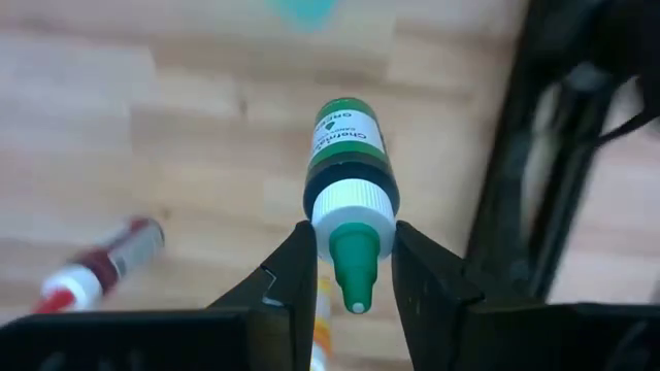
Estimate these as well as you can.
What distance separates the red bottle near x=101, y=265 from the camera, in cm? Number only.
22.8
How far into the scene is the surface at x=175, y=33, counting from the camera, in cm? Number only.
25.8
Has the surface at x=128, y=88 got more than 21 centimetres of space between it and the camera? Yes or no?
Yes.
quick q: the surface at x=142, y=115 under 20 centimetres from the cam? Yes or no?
No.
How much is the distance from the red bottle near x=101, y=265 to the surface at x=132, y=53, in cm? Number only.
16.2
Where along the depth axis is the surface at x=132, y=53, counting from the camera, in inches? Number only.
10.3
